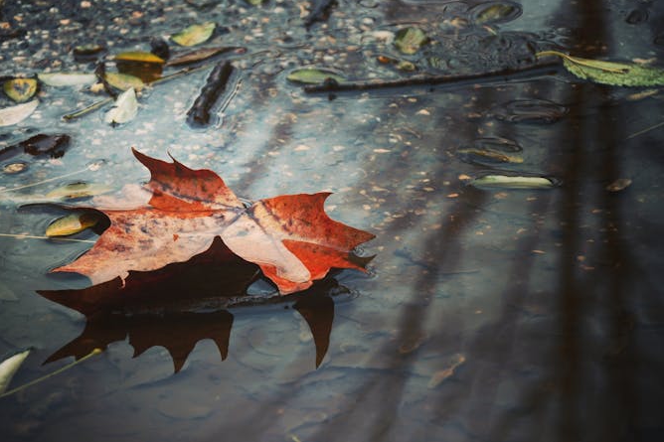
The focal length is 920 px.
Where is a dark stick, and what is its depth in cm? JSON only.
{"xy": [435, 79], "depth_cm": 53.1}
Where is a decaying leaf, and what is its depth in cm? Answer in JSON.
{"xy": [221, 216], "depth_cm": 42.6}
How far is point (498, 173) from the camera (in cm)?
46.4
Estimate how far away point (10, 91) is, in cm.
53.4
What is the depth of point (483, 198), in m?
0.450
